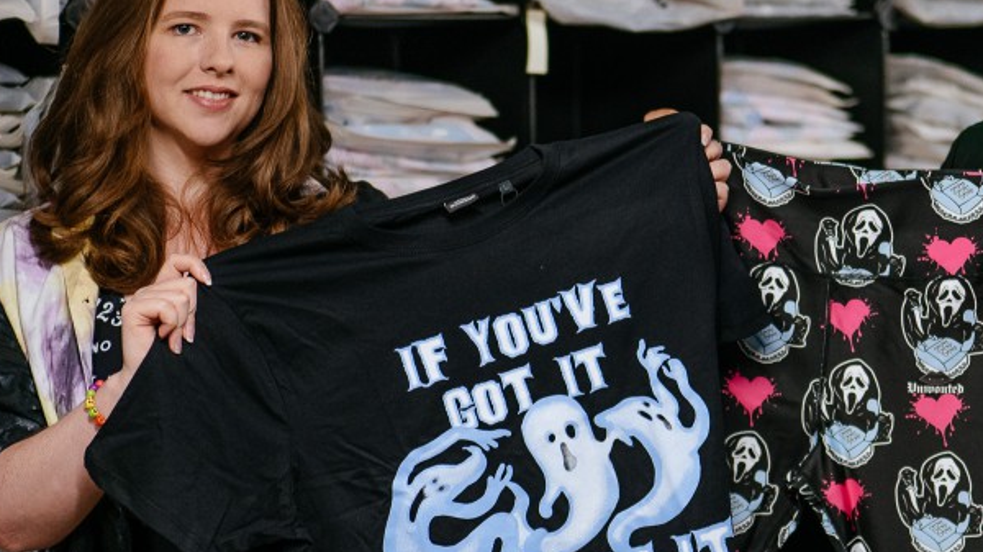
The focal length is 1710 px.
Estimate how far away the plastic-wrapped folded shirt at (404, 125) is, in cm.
309.6
